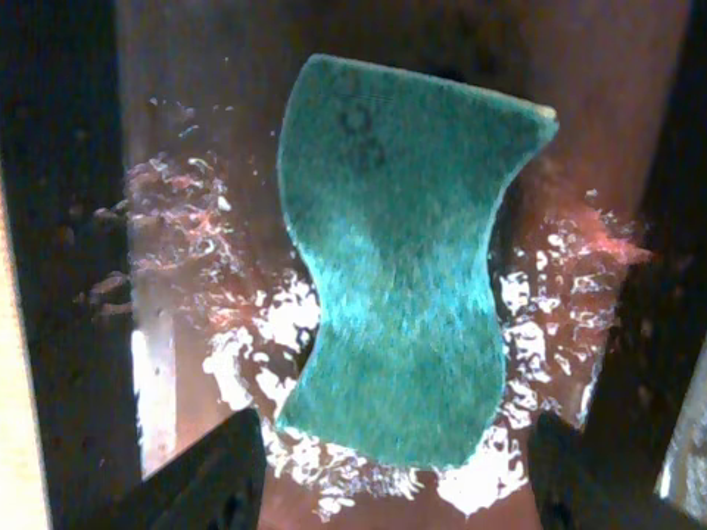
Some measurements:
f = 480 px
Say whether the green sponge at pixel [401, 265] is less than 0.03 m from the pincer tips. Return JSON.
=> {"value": false}
